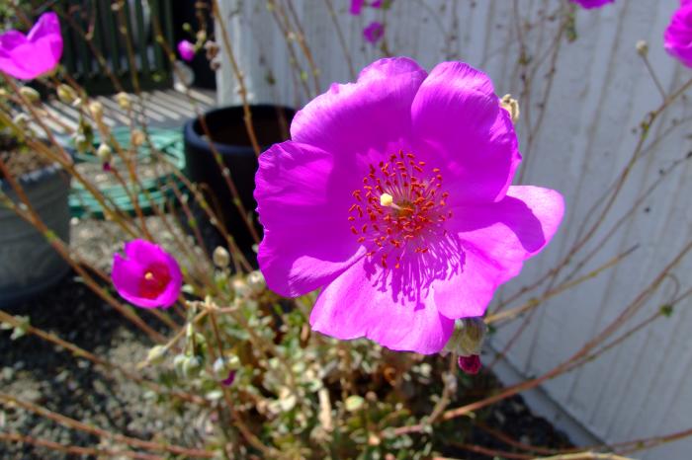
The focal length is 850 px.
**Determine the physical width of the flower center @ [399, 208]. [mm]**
21

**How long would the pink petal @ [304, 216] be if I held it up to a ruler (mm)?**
29

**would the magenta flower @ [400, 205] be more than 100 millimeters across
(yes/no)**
No

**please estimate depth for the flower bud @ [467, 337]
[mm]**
158

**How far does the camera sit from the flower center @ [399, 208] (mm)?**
177

